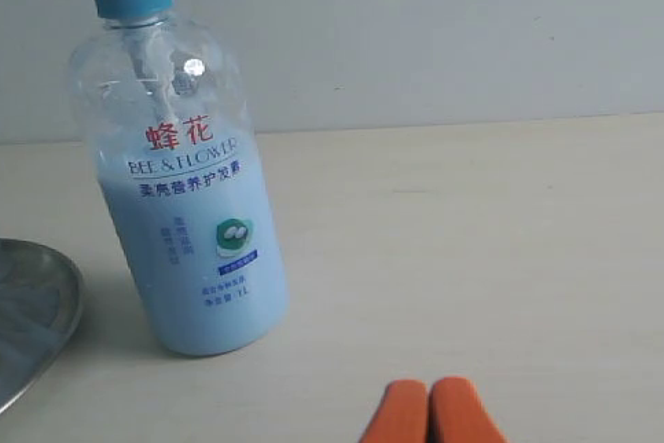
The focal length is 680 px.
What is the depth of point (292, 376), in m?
0.392
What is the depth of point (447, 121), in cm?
69.3
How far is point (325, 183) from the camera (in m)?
0.597
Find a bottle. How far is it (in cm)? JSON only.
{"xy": [157, 101], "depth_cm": 32.8}
